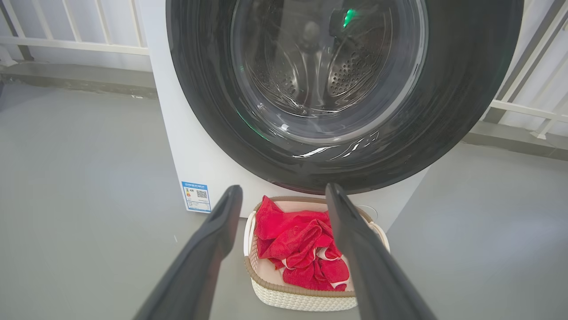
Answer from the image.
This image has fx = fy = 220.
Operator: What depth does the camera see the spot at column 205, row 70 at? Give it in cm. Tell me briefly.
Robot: The spot at column 205, row 70 sits about 37.4 cm away.
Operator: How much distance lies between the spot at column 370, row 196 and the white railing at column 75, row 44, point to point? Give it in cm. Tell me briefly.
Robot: About 185.2 cm.
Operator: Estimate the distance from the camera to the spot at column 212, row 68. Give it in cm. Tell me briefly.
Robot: Maybe 37.5 cm.
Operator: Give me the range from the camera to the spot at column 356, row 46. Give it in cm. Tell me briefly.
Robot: I'd say 37.9 cm.
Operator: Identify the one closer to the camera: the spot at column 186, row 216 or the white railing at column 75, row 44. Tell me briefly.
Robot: It's the spot at column 186, row 216.
